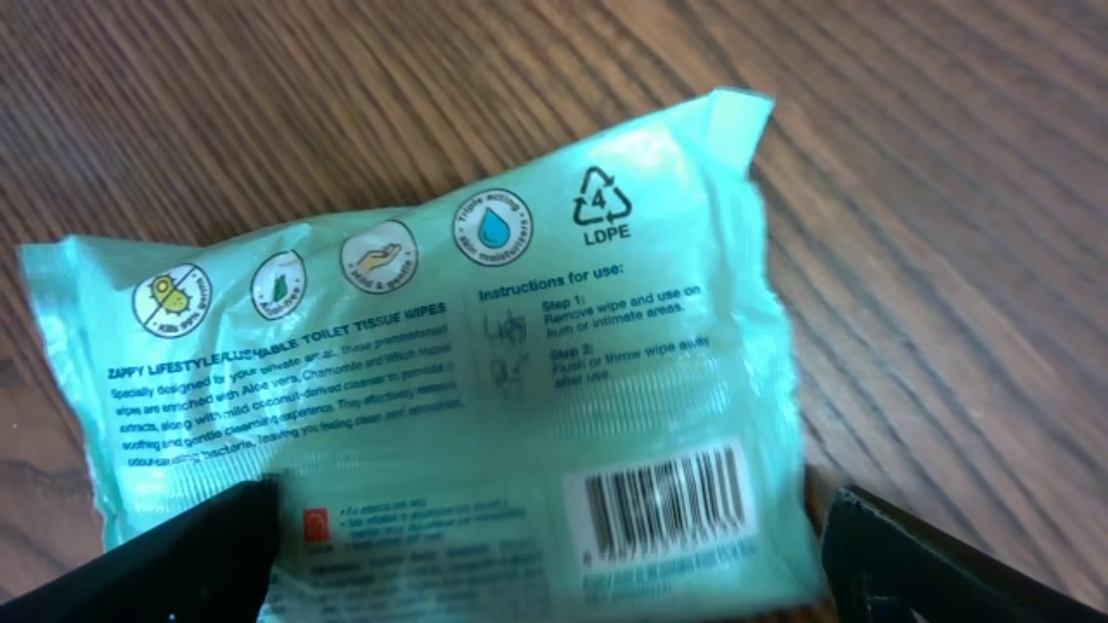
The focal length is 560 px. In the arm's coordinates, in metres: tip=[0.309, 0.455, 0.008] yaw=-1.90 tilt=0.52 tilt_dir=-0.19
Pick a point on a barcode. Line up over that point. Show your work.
Barcode: at (674, 507)
Where the gripper would land: (548, 513)
Offset right in the picture: about 0.021 m
Offset up in the picture: about 0.001 m
Picture right, in the arm's axes = (cos(yaw), sin(yaw)) = (cos(-1.90), sin(-1.90)) = (-0.323, -0.946)
Picture up, in the arm's axes = (-sin(yaw), cos(yaw)) = (0.946, -0.323)
Move = offset right * picture right + offset up * picture up = 0.021 * (-0.323, -0.946) + 0.001 * (0.946, -0.323) = (-0.006, -0.020) m
Target = tip + move = (0.309, 0.455) + (-0.006, -0.020) = (0.303, 0.435) m
Length of the move = sqrt((-0.006)^2 + (-0.020)^2) = 0.021 m
Lined up before the move (within 0.02 m)? 0.021 >= 0.02, so no
